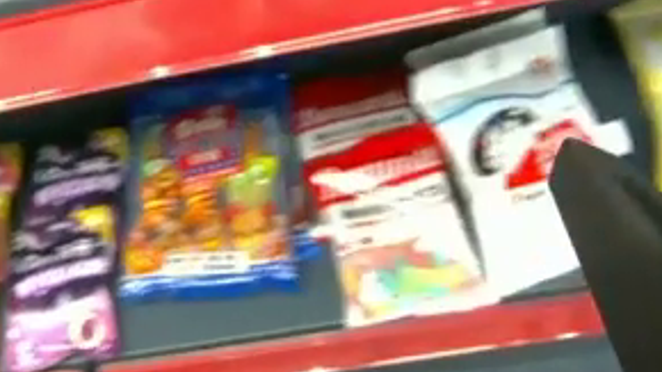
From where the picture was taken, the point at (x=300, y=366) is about 26.6 inches away.
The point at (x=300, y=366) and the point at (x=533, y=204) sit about 9.7 inches from each other.
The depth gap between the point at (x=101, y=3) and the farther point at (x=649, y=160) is 15.8 inches.
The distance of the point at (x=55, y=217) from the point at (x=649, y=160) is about 22.1 inches.
